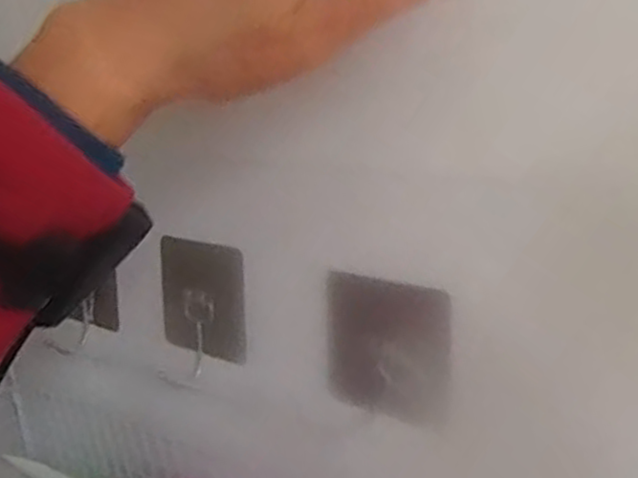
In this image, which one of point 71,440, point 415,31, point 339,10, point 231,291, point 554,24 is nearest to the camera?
point 339,10

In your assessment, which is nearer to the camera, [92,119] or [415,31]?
[92,119]

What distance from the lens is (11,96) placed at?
0.270 meters

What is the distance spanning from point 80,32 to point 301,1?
8.3 centimetres

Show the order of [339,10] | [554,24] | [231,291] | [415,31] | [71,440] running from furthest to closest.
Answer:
[71,440]
[231,291]
[415,31]
[554,24]
[339,10]

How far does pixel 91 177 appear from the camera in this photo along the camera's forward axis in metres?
0.289

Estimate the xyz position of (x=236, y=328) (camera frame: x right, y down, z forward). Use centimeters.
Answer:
(-4.6, 4.8, 42.0)

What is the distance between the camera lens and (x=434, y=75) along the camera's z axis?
32.4 cm

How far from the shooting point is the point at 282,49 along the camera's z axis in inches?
10.54

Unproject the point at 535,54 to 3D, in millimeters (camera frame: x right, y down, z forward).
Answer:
(84, -73, 297)

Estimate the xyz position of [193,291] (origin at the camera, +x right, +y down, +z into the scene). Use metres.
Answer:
(-0.071, 0.028, 0.426)

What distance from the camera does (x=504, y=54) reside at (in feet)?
0.996

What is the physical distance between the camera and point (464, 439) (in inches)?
13.58

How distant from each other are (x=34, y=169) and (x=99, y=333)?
0.815 feet

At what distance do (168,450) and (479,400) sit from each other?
20.3 centimetres

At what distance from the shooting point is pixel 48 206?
280 millimetres

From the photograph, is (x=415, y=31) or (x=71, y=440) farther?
(x=71, y=440)

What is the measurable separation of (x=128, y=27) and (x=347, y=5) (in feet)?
0.262

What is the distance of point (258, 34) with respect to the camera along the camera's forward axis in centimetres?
26.1

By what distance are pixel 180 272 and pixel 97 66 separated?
189 mm

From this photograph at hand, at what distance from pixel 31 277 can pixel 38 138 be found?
0.055m

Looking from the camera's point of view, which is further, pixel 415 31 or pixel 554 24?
pixel 415 31

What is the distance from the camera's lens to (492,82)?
1.018 ft
